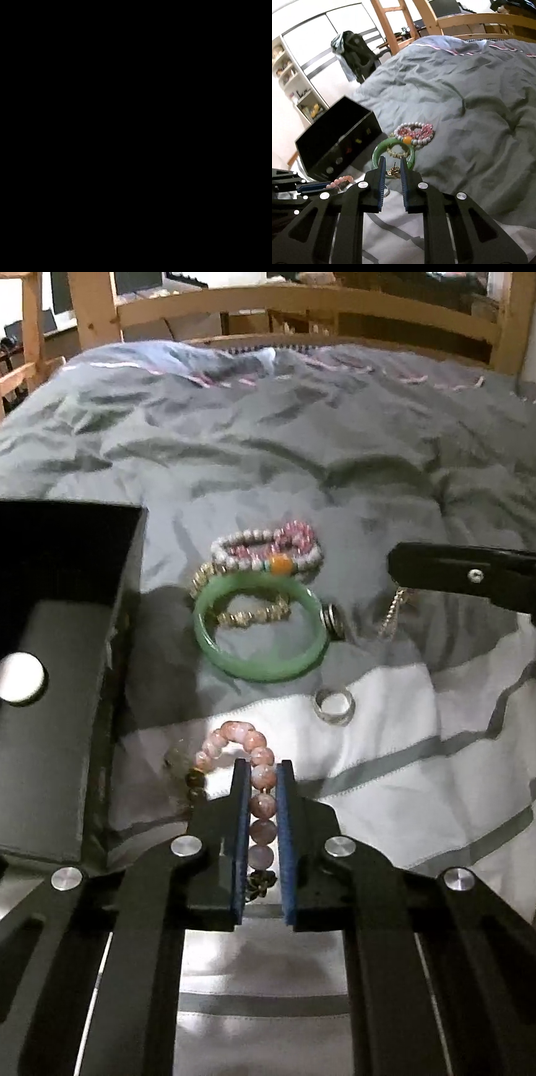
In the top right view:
Question: depth of the office chair at [357, 54]
A) 74cm
B) 45cm
C) 121cm
D) 198cm
Answer: C

Question: Which is the more faraway one, the spot at [437, 59] or the spot at [368, 33]?
A) the spot at [368, 33]
B) the spot at [437, 59]
Answer: A

Question: Is the spot at [458, 102] out past 10cm from the camera?
A) Yes
B) No
Answer: A

Question: Camera distance of the spot at [450, 48]?
A) 40cm
B) 68cm
C) 196cm
D) 115cm
Answer: A

Question: What's the camera's distance to the spot at [396, 123]?
A) 27cm
B) 14cm
C) 8cm
Answer: A

Question: Check whether the distance from the camera to the spot at [471, 153] exceeds 20cm.
A) Yes
B) No
Answer: B

Question: Depth reading at the spot at [475, 67]?
A) 57cm
B) 27cm
Answer: B

Question: How far is the office chair at [357, 54] to the spot at [471, 153]?
A) 282cm
B) 510cm
C) 925cm
D) 156cm
Answer: D

